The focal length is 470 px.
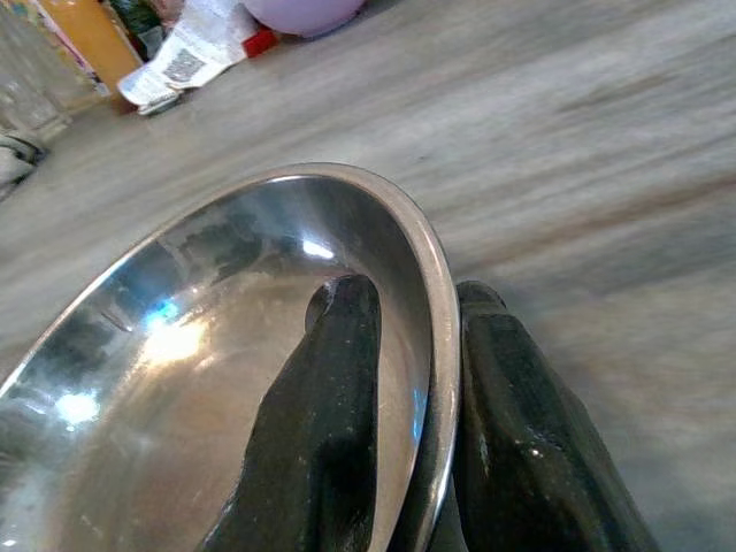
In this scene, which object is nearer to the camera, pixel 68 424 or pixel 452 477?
pixel 452 477

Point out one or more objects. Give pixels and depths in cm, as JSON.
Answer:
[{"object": "steel bowl", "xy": [173, 381], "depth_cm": 17.1}]

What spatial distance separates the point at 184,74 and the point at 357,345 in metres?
0.472

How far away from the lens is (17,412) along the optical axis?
0.524 ft

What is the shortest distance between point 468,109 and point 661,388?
16.3cm

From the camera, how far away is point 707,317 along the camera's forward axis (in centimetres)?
11.1

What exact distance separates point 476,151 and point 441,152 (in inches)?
0.67

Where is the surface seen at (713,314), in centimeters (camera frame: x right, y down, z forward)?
(8.3, 1.1, 11.1)

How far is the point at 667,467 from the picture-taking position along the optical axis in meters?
0.094

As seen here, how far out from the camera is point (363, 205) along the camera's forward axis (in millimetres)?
133

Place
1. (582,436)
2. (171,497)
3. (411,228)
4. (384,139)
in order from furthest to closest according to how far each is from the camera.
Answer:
1. (384,139)
2. (171,497)
3. (411,228)
4. (582,436)

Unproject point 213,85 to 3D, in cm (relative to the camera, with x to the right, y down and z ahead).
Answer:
(-14.4, -17.1, 43.0)

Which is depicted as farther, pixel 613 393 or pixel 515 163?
pixel 515 163

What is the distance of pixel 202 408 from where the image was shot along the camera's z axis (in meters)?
0.158

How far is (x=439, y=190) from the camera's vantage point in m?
0.186

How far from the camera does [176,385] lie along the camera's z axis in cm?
17.0

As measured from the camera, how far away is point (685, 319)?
113mm

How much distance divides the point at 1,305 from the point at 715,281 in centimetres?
32.2
